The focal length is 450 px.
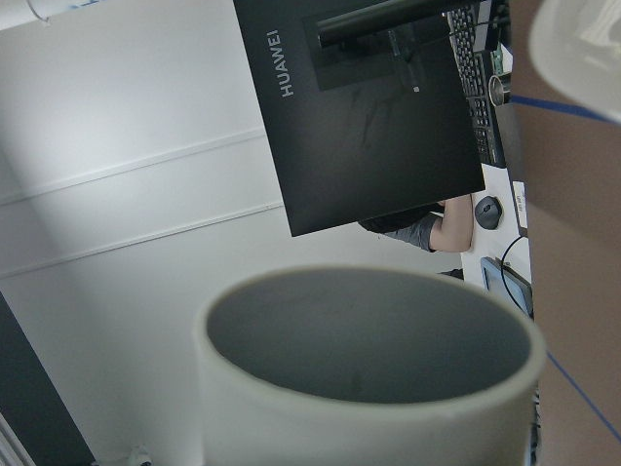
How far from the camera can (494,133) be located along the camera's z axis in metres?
0.914

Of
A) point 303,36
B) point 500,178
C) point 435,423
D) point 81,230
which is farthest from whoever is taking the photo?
point 81,230

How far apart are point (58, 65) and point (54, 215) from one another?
83.3cm

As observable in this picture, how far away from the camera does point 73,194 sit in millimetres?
2565

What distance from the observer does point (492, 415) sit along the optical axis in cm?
9.1

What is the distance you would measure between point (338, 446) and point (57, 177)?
2861 mm

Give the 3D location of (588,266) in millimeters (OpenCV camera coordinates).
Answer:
(330, 40, 534)

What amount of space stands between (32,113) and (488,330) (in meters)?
2.840

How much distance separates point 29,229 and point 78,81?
3.009ft

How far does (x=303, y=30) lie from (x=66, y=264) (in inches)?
99.20

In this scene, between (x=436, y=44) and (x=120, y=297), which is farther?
(x=120, y=297)

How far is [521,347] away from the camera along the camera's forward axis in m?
0.132

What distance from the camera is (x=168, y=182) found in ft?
8.421

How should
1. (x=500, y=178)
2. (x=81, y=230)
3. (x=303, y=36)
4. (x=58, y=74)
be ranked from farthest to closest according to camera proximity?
(x=81, y=230), (x=58, y=74), (x=500, y=178), (x=303, y=36)

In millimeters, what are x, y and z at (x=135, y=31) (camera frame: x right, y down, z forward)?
(-900, -1033, 2306)

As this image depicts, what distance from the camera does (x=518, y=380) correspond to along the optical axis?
0.105 meters

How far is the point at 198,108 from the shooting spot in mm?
2444

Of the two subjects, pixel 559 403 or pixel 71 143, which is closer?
pixel 559 403

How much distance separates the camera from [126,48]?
2.331 meters

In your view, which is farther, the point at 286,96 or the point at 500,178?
the point at 500,178

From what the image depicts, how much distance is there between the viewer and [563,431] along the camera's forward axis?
2.381ft

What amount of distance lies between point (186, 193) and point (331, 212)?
204.2cm

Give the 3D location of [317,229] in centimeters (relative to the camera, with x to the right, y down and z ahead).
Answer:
(1.1, -0.5, 70.3)
